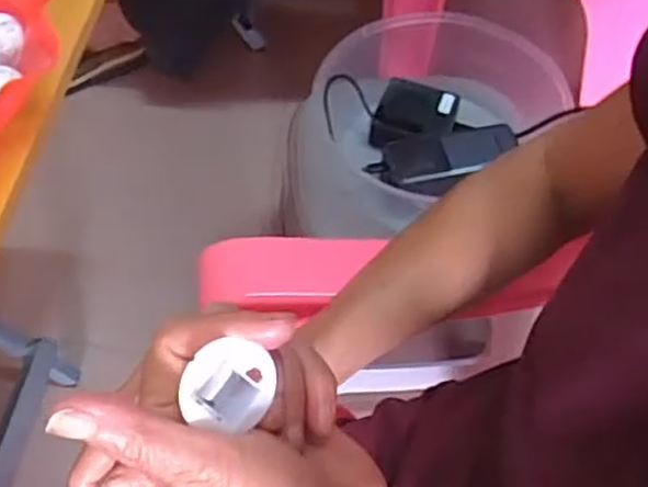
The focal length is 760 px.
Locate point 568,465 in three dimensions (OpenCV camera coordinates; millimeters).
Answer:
(95, 86, 293)

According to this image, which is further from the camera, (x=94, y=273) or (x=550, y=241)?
(x=94, y=273)

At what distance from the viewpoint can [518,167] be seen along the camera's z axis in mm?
447

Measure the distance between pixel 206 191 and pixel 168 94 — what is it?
21.1 cm

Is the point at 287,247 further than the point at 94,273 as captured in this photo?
No

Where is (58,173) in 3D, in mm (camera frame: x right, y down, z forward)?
(-388, -102, 1104)

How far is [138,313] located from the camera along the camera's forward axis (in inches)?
41.71

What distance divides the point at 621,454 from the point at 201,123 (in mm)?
1015

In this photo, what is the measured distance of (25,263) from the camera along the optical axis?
1.04 m

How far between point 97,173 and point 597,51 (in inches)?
29.39

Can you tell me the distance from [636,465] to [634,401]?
2.3cm

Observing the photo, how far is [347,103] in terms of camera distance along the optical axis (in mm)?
790

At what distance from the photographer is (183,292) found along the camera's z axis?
3.605 ft

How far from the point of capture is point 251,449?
0.24m

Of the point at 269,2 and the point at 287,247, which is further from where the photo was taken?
the point at 269,2

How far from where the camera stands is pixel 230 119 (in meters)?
1.22

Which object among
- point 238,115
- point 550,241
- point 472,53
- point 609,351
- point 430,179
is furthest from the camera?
point 238,115

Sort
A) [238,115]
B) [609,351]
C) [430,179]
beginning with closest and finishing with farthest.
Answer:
[609,351], [430,179], [238,115]

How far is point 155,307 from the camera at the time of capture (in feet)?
3.53

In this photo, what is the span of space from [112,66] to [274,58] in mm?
271

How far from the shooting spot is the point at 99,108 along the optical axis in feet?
3.88

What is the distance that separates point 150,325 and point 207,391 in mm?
845

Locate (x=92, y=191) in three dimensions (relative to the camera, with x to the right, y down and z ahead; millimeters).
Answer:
(-342, -77, 1117)
